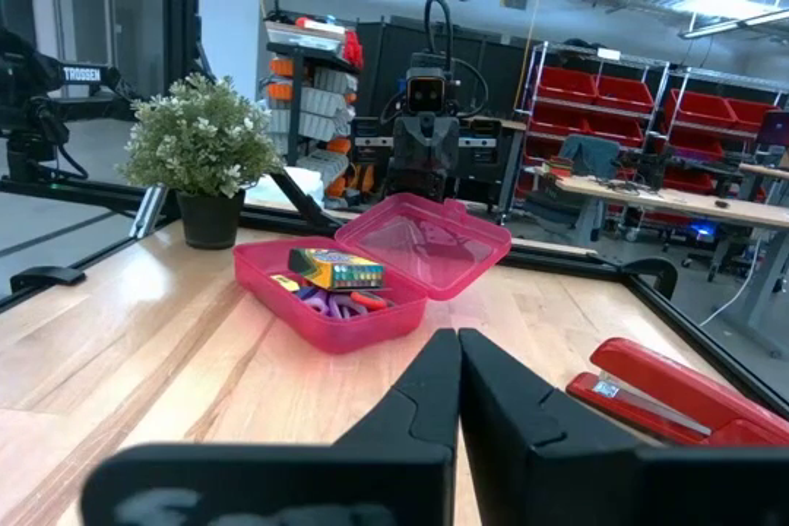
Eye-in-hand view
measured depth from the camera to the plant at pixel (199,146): 21.7 inches
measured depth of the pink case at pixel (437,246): 24.1 inches
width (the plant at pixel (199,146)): 6.4 inches
